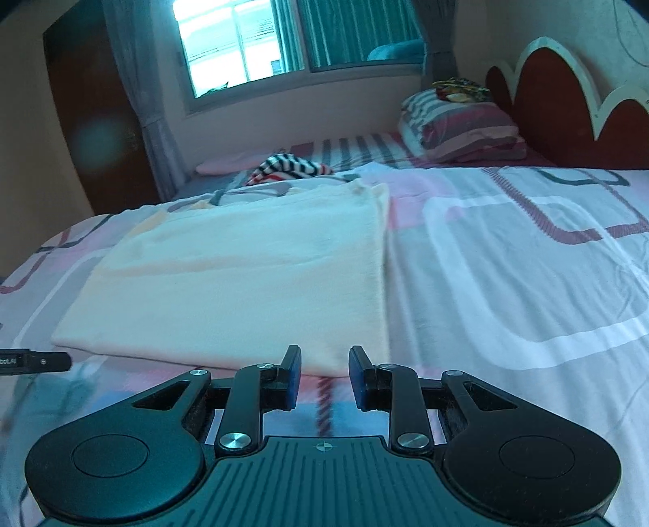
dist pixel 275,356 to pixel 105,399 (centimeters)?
approximately 15.0 centimeters
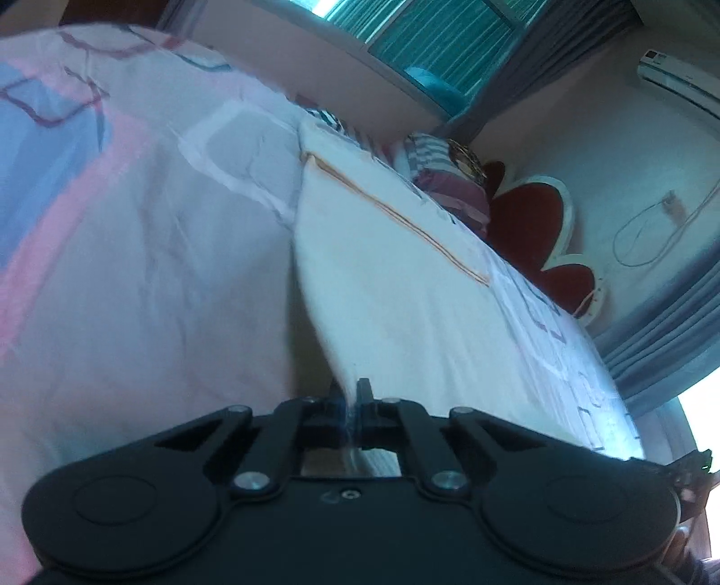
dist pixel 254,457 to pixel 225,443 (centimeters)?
approximately 1.1 centimeters
